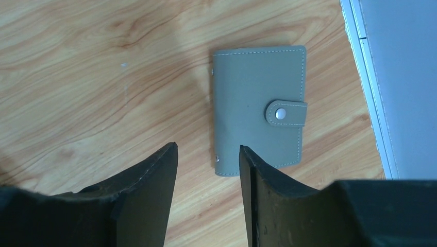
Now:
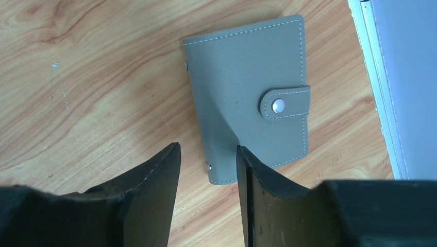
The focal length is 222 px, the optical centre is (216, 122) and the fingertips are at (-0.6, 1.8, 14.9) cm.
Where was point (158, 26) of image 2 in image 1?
[204, 42]
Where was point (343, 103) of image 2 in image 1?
[343, 118]
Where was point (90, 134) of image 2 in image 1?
[139, 121]
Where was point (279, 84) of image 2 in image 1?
[282, 96]
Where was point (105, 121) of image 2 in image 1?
[153, 111]
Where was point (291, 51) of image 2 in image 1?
[294, 72]
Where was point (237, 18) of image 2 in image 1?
[261, 42]
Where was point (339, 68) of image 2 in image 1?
[340, 88]
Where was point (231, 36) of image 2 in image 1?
[250, 54]
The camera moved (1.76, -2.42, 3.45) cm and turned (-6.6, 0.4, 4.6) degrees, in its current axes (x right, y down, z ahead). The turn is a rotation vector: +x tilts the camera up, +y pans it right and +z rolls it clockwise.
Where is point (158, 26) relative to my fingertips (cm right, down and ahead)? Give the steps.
Match in image 1: (204, 42)
Lens distortion: small
With the camera's turn undone = (204, 42) rotated by (6.6, -0.4, -4.6) degrees = (194, 13)
Disparity in x = 194 - 158 = 36 px
Pixels from centre = 194 - 216 = -22 px
Depth = (focal length * move right - pixels from centre * move ahead) / disparity = (222 * 1.76 - (-22) * 3.45) / 36 = (390.72 - (-75.9)) / 36 = 466.62 / 36 = 13.0 cm
Right of the camera = (x - centre x) * depth / focal length = (158 - 216) * 13.0 / 222 = -3.4 cm
Down from the camera = (y - centre y) * depth / focal length = (26 - 122) * 13.0 / 222 = -5.6 cm
From the fingertips = (right, down, depth) - fingertips = (-3.4, -5.6, 13.0) - (-0.6, 1.8, 14.9) = (-2.8, -7.4, -1.9) cm
Would the fingertips close on that exact spot? no
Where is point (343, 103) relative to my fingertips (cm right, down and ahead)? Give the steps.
Match in image 1: (343, 118)
Lens distortion: small
With the camera's turn undone = (343, 118) rotated by (6.6, -0.4, -4.6) degrees = (341, 82)
Disparity in y = 82 - 103 = -21 px
Pixels from centre = 82 - 122 = -40 px
Depth = (focal length * move down - pixels from centre * move ahead) / disparity = (222 * (-2.42) - (-40) * 3.45) / (-21) = (-537.24 - (-138)) / (-21) = -399.24 / (-21) = 19.0 cm
Right of the camera = (x - centre x) * depth / focal length = (343 - 216) * 19.0 / 222 = 10.9 cm
Down from the camera = (y - centre y) * depth / focal length = (103 - 122) * 19.0 / 222 = -1.6 cm
From the fingertips = (right, down, depth) - fingertips = (10.9, -1.6, 19.0) - (-0.6, 1.8, 14.9) = (11.5, -3.4, 4.1) cm
Would the fingertips close on that exact spot? no
